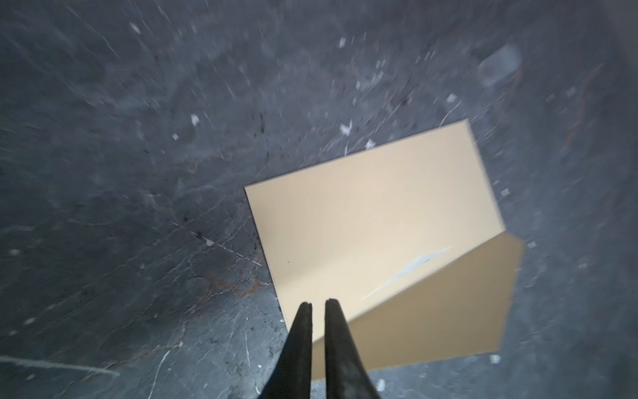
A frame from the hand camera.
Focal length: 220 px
- how far is the point at (376, 174) from the point at (537, 251) in real life
(in inches) No need to be exact.
- 8 in
- How far are the point at (441, 99) and the point at (157, 290) from each other? (in inches) No need to be exact.
- 11 in
- Give the depth of the point at (370, 131) relative to the camera. (in inches) No need to be exact.
- 8 in
